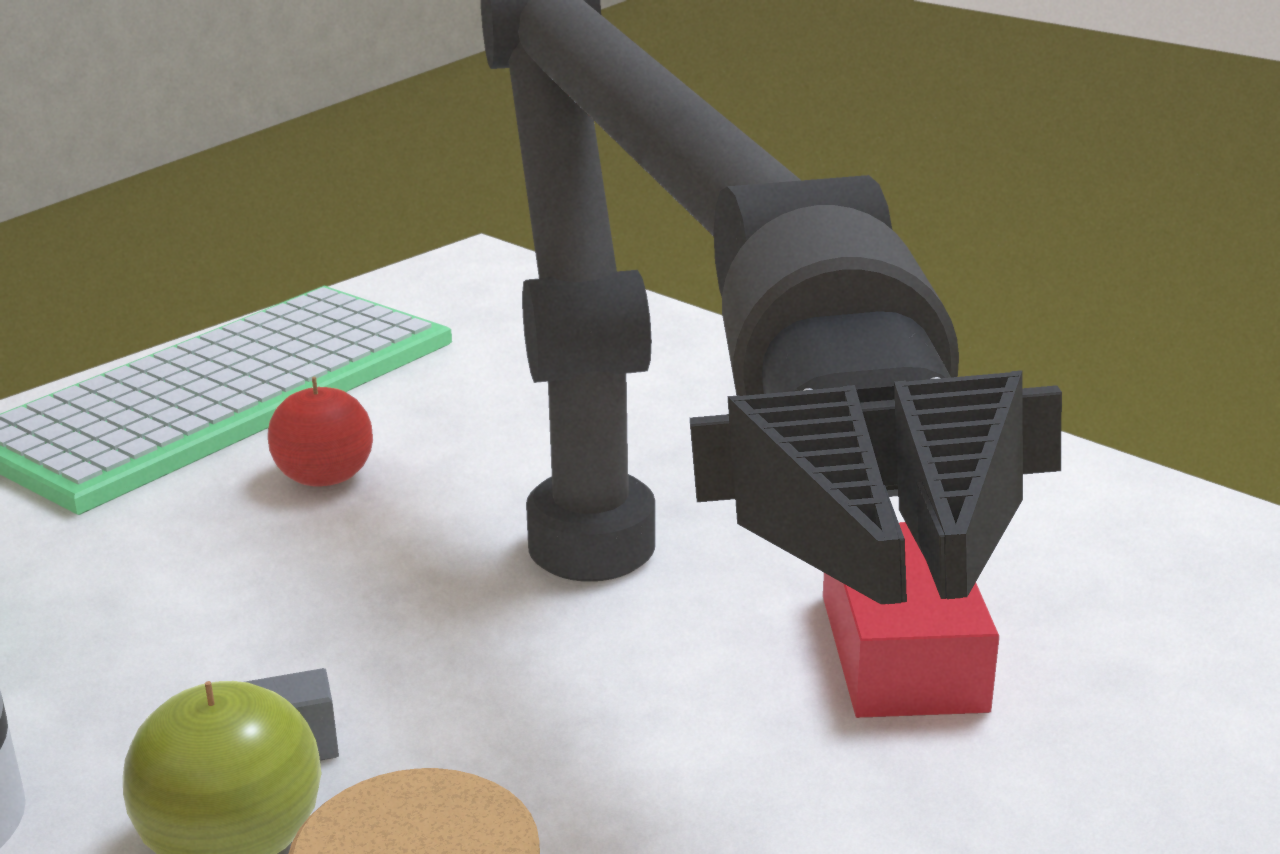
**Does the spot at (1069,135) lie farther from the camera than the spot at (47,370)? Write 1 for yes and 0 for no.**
1

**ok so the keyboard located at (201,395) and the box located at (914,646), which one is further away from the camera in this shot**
the keyboard

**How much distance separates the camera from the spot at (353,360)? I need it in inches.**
41.4 in

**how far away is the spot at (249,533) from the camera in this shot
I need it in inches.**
34.8 in

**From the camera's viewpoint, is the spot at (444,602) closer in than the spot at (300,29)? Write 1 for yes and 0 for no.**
1

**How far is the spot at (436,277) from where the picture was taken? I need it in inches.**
48.2 in

